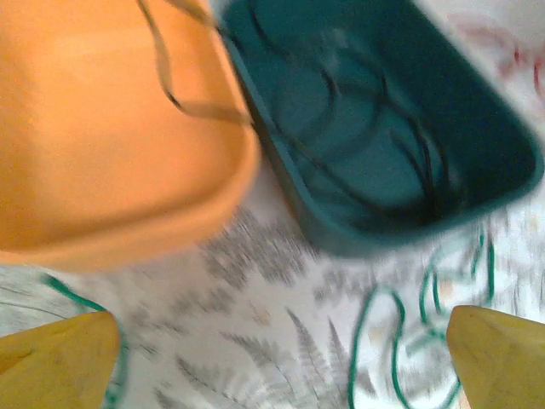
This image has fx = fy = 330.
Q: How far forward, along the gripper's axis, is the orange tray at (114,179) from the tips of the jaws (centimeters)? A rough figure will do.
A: 16 centimeters from the fingertips.
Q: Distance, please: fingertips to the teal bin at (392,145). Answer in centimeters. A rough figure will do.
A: Around 22 centimeters, I'd say.
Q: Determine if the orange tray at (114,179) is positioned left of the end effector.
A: yes
